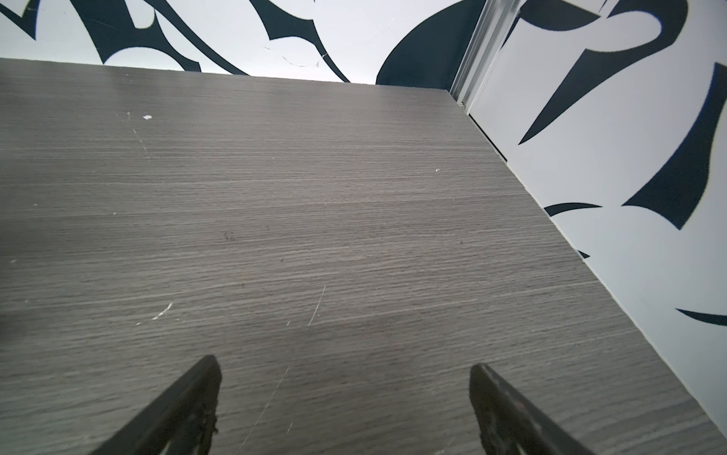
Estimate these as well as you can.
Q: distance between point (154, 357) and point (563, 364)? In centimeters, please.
25.1 centimeters

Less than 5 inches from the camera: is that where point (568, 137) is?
no

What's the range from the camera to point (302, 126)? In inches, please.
11.7 inches

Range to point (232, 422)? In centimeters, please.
12.7 centimeters

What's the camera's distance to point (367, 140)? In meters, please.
0.297 meters

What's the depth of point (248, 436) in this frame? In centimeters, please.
12.5 centimeters

